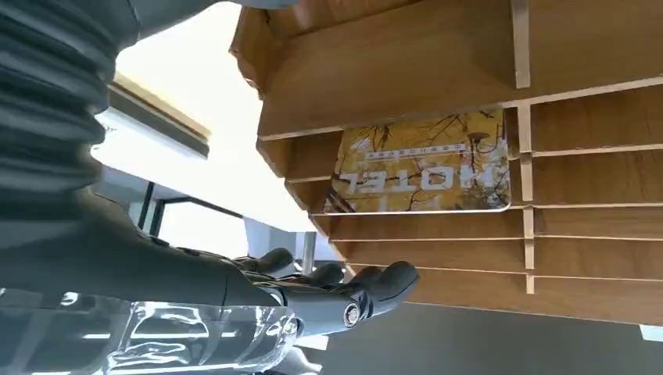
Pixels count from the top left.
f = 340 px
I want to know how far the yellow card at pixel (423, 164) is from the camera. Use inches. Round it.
Its depth is about 4 inches.

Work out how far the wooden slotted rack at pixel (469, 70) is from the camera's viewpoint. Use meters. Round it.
Depth: 0.10 meters.

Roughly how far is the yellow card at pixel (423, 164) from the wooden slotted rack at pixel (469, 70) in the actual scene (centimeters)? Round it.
About 3 centimeters, straight-line.

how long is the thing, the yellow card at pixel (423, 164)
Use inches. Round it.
That's around 2 inches.

